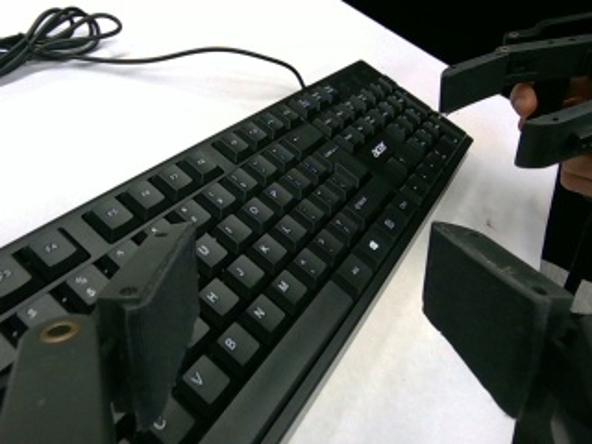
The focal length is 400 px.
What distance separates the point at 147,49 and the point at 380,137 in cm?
19.0

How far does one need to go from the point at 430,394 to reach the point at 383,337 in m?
0.034

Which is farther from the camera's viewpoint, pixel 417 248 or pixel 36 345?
pixel 417 248

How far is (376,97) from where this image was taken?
1.115 feet

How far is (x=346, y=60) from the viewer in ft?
1.337

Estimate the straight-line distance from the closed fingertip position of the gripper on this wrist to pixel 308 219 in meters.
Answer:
0.104

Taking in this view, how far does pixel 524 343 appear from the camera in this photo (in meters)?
0.070

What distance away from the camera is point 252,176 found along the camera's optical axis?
0.223 meters

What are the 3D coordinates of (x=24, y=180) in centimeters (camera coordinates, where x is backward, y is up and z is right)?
(-19.5, 2.1, -13.6)

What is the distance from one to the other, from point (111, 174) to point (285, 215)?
98mm

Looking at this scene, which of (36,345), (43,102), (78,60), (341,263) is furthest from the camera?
(78,60)

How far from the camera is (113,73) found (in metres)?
0.272

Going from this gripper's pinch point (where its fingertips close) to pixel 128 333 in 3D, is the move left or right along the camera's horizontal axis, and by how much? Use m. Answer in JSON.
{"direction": "left", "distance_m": 0.033}

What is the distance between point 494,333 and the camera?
0.077 metres

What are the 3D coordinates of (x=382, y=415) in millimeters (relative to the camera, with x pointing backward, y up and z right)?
(-184, -88, 39)

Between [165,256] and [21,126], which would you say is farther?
[21,126]

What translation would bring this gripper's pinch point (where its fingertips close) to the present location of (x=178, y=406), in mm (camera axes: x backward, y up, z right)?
(-24, -57, -46)

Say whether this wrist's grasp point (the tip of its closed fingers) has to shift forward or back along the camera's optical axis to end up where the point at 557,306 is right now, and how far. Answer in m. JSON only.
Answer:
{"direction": "back", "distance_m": 0.047}

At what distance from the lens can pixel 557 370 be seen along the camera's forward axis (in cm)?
6.6

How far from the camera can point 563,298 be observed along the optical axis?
67 mm

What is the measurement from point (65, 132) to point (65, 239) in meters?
0.096

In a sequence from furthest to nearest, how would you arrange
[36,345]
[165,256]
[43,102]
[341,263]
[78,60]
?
[78,60] > [43,102] > [341,263] > [165,256] > [36,345]

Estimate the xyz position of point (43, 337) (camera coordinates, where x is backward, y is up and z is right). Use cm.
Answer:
(-6.1, -1.8, -4.0)

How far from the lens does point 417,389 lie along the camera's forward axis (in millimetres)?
199

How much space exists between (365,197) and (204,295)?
0.404 feet

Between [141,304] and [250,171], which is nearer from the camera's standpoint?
[141,304]

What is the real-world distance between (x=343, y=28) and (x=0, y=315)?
0.443 meters
